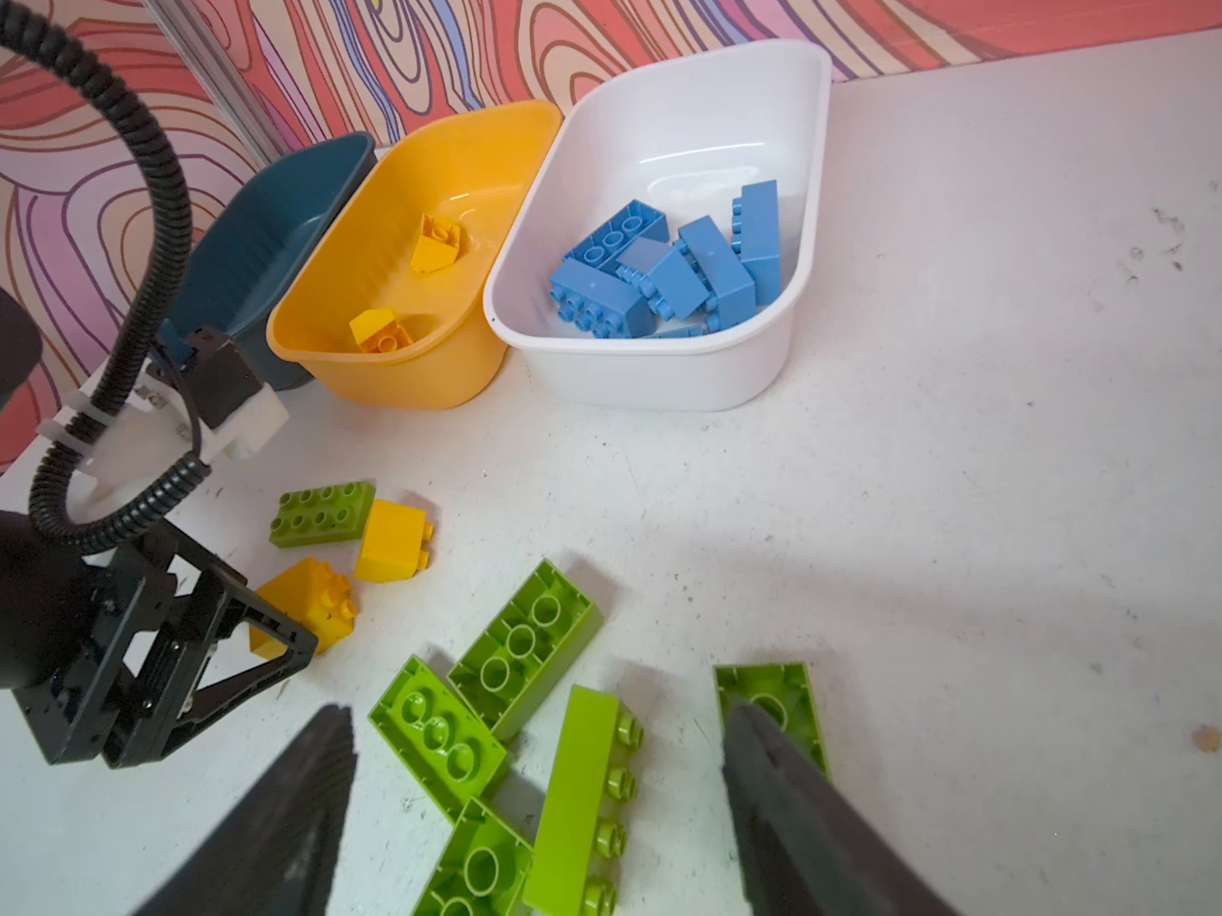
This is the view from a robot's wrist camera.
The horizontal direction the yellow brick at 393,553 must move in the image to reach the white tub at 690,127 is right.
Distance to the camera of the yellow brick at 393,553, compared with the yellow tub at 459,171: closer.
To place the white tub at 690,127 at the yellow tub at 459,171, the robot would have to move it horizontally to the left in the image.
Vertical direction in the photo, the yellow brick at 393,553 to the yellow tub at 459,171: up.
